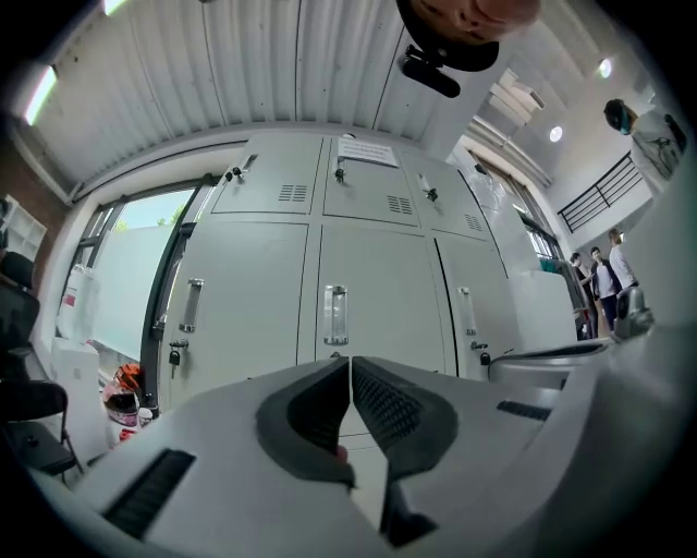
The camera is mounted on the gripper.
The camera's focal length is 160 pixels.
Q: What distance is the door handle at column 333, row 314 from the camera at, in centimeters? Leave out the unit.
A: 28.6
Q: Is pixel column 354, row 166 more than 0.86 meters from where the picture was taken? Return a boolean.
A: False
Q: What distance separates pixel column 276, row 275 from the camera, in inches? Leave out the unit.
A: 11.6
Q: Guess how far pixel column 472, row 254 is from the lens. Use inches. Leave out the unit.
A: 15.9
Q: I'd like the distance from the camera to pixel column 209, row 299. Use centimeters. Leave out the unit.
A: 25.3
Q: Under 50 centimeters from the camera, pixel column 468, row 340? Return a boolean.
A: True
